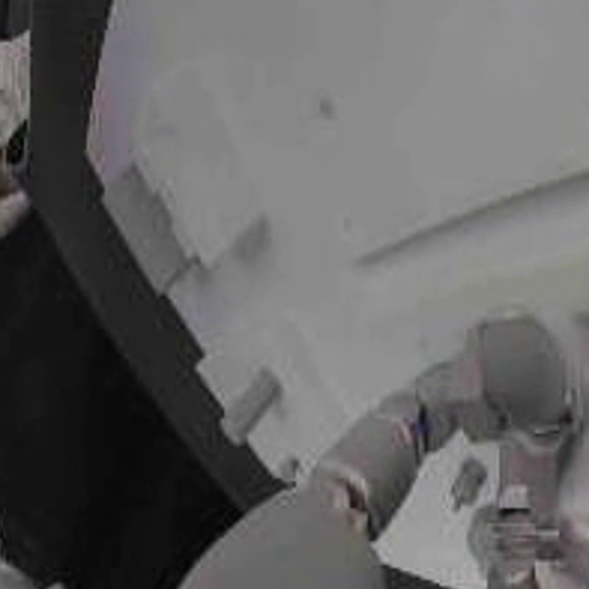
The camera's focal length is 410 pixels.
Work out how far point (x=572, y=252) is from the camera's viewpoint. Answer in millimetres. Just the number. 94
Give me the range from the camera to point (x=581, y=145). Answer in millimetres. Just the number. 80
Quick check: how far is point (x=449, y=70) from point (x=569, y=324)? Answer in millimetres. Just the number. 66
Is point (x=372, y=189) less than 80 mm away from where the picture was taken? no
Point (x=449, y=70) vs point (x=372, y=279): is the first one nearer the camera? yes
